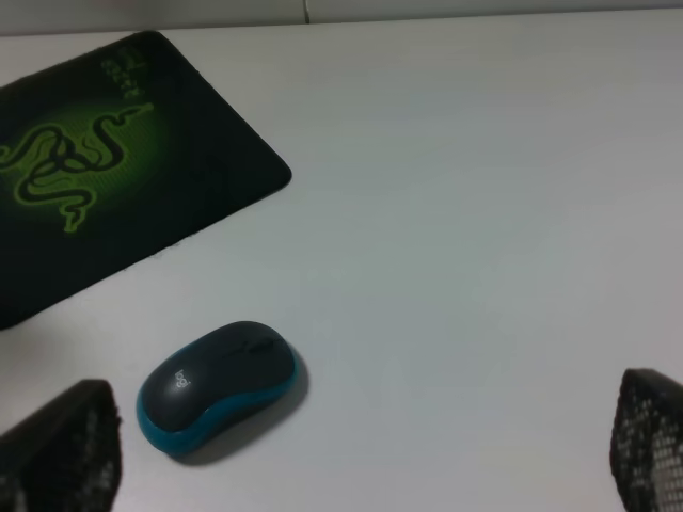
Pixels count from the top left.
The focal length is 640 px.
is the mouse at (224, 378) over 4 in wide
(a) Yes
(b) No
(b)

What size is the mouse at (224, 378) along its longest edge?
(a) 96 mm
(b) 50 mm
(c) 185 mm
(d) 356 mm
(a)

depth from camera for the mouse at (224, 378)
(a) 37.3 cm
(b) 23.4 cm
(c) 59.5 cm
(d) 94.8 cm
(a)

